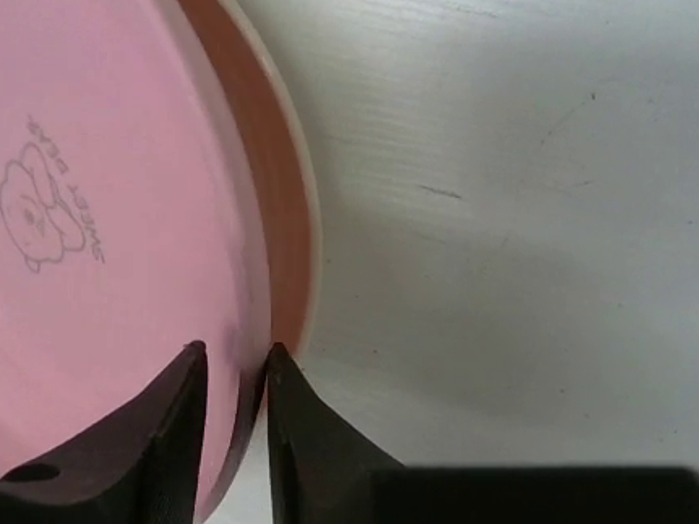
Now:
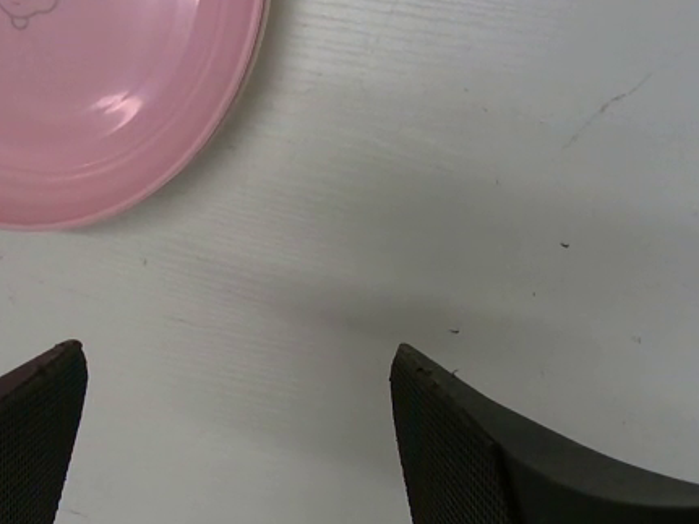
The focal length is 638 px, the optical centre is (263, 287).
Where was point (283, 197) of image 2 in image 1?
hidden
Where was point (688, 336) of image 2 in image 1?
out of view
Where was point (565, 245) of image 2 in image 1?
out of view
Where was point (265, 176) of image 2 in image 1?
hidden
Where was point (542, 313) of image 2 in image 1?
out of view
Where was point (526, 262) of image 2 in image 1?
out of view
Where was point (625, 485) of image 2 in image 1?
on the gripper
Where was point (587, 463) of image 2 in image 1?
on the gripper
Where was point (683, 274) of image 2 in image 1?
out of view
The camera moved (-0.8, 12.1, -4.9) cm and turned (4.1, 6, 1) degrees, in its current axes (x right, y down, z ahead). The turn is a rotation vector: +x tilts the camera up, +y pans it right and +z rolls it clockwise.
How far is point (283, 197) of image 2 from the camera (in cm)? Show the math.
In image 1: hidden, so can't triangulate
Estimated depth ≈ 27.3 cm
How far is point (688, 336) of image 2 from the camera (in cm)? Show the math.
In image 1: out of view, so can't triangulate
Estimated depth ≈ 25.6 cm
